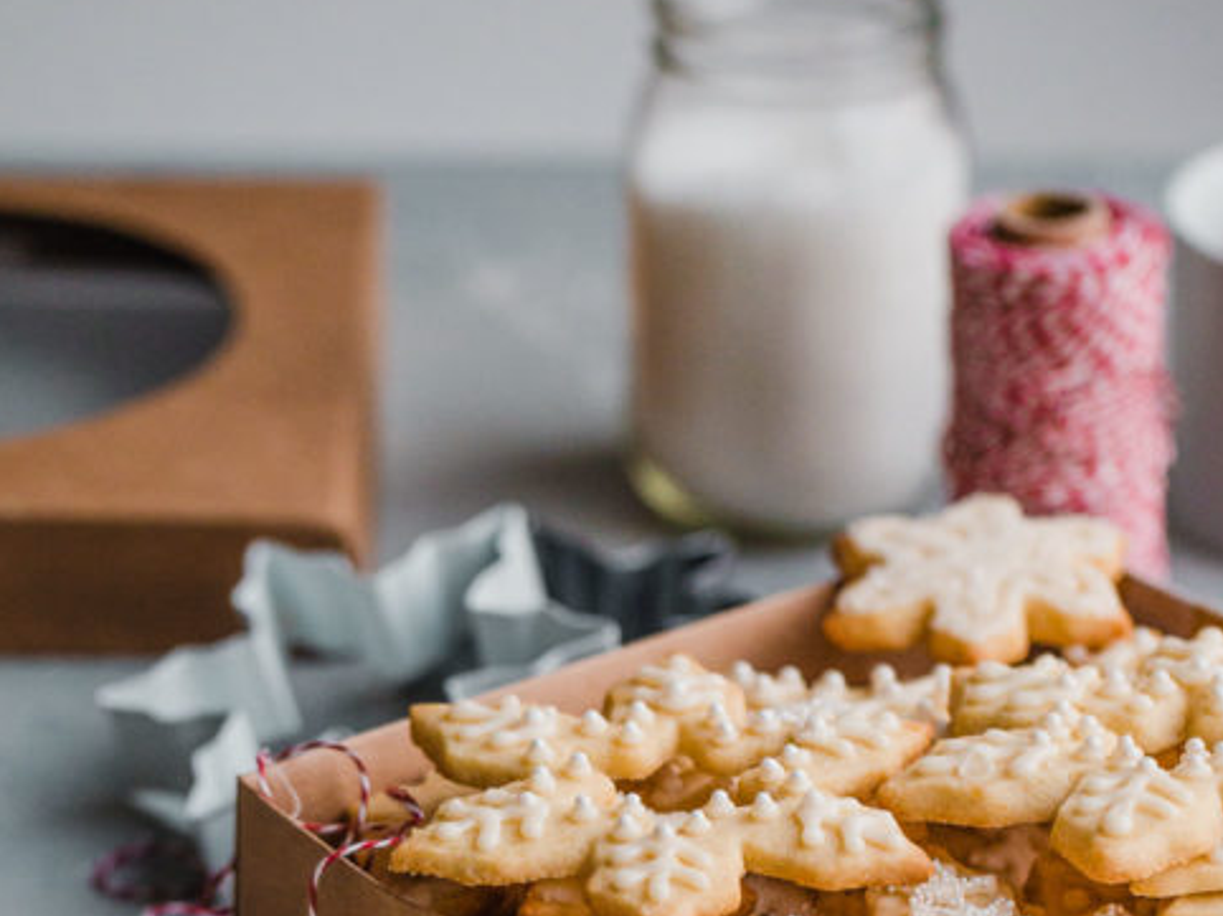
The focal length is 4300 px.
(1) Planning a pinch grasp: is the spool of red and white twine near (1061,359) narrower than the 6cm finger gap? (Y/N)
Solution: Y
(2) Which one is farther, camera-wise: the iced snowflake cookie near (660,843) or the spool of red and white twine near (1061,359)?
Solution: spool of red and white twine
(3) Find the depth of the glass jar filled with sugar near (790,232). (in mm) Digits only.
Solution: 932
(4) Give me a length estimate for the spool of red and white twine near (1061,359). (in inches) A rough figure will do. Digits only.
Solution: 3
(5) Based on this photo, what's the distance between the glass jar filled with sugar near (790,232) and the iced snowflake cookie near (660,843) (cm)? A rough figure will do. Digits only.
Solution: 26
